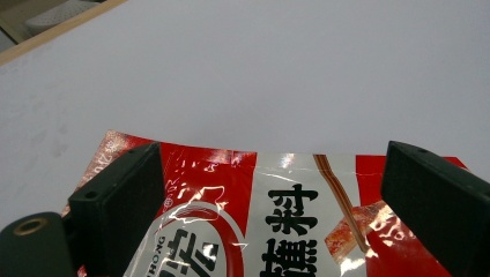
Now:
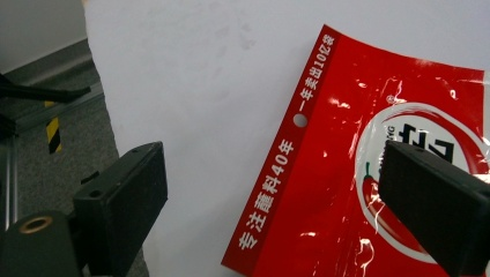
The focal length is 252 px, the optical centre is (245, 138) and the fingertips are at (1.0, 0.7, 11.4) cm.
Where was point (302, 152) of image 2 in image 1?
out of view
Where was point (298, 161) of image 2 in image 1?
out of view
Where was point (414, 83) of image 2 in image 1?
[192, 177]
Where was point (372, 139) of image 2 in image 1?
[140, 257]
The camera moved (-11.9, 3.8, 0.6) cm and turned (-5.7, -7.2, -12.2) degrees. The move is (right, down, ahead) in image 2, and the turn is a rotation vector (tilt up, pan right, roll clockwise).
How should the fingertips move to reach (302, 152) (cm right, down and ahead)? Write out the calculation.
Same point in image 1: out of view, so can't triangulate
Depth by eye ≈ 12.7 cm
Right of the camera = (x - centre x) * depth / focal length = (302 - 245) * 12.7 / 252 = 2.9 cm
Down from the camera = (y - centre y) * depth / focal length = (152 - 138) * 12.7 / 252 = 0.7 cm
Offset = (right, down, depth) - fingertips = (2.9, 0.7, 12.7) - (1.0, 0.7, 11.4) = (1.9, 0.0, 1.3) cm
Between the fingers? maybe
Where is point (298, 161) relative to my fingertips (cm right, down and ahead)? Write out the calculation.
Same point in image 1: out of view, so can't triangulate
Depth by eye ≈ 12.5 cm
Right of the camera = (x - centre x) * depth / focal length = (298 - 245) * 12.5 / 252 = 2.6 cm
Down from the camera = (y - centre y) * depth / focal length = (161 - 138) * 12.5 / 252 = 1.1 cm
Offset = (right, down, depth) - fingertips = (2.6, 1.1, 12.5) - (1.0, 0.7, 11.4) = (1.6, 0.4, 1.1) cm
Between the fingers? maybe
